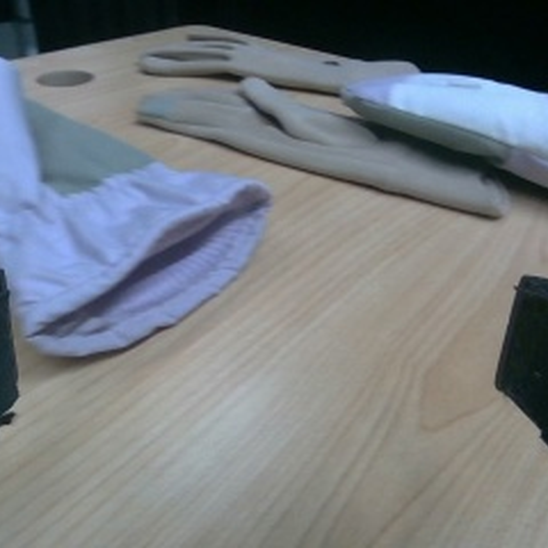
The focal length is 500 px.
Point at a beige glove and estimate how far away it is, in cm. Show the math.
Pixel: (311, 140)
Edge pixels: (169, 91), (504, 190)
Size in the image = sqrt((504 - 169)^2 + (190 - 91)^2) = 349 px
True size: about 22.8 cm
Distance = focal length * true size / size in the image = 500 * 22.8 / 349 = 32.7 cm
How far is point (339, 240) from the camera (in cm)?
24.1
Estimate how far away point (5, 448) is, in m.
0.148
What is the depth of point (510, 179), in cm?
29.6
